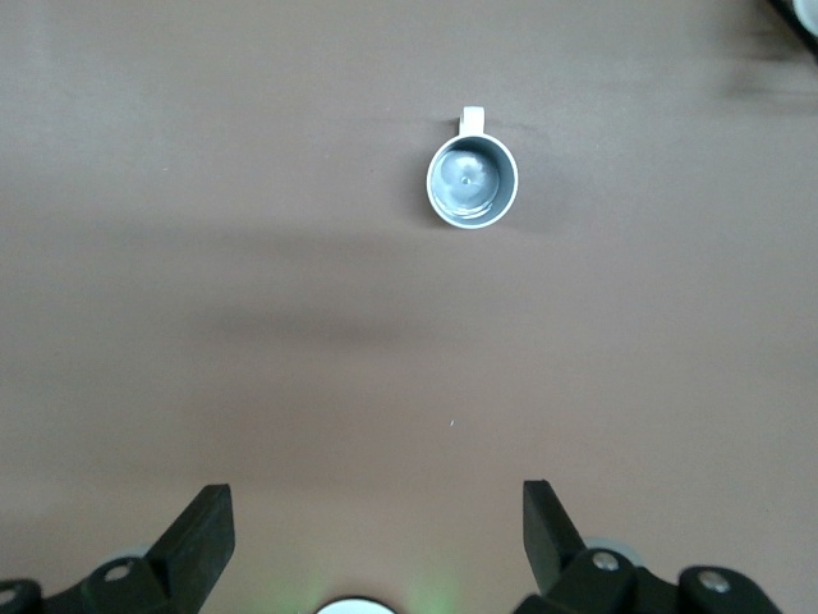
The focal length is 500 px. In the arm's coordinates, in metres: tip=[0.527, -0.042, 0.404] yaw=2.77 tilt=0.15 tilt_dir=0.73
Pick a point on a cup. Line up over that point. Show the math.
Cup: at (473, 179)
Going straight down, the gripper lands at: (423, 272)
Error right in the image ≈ 0.056 m
Error up in the image ≈ 0.102 m
Image right, in the arm's axes = (cos(yaw), sin(yaw)) = (cos(2.77), sin(2.77)) = (-0.932, 0.363)
Image up, in the arm's axes = (-sin(yaw), cos(yaw)) = (-0.363, -0.932)
Move = error right × image right + error up × image up = 0.056 × (-0.932, 0.363) + 0.102 × (-0.363, -0.932) = (-0.089, -0.075) m
New position = tip + move = (0.527, -0.042) + (-0.089, -0.075) = (0.438, -0.117) m
Distance to move = √((-0.089)² + (-0.075)²) = 0.116 m
Already lined up (within 0.02 m)? 0.116 ≥ 0.02, so no
